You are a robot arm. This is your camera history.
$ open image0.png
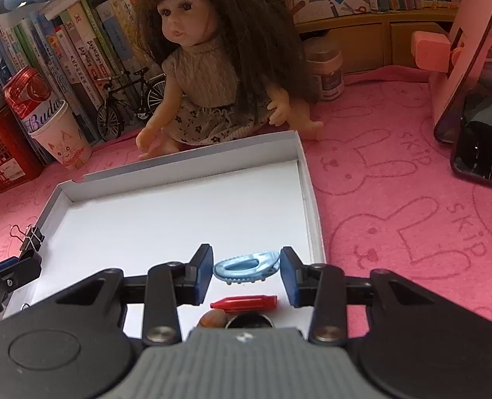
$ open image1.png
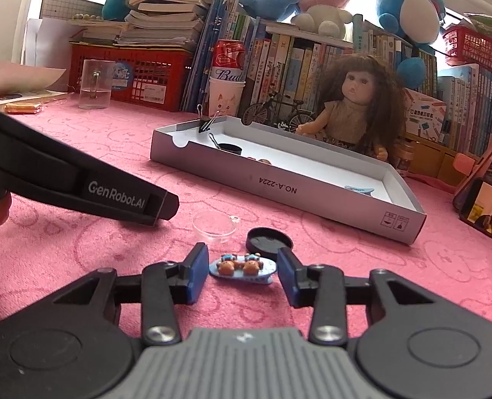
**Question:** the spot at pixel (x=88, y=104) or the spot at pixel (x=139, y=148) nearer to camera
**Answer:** The spot at pixel (x=139, y=148)

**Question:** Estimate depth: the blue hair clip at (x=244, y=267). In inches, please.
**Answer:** 6.3 inches

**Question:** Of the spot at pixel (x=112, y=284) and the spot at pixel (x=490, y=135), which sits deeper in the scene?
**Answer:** The spot at pixel (x=490, y=135)

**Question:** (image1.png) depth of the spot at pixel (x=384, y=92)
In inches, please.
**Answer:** 18.1 inches

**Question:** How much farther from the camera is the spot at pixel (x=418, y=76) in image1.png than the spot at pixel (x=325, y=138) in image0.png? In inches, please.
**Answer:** 8.8 inches

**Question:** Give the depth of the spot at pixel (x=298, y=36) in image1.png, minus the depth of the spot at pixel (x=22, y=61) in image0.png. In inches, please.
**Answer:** 9.9 inches

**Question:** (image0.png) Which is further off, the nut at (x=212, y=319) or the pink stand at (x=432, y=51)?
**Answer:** The pink stand

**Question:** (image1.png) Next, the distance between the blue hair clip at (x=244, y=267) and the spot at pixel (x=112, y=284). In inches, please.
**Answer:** 3.6 inches

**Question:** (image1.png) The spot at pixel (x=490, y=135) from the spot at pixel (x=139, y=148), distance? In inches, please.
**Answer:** 31.1 inches

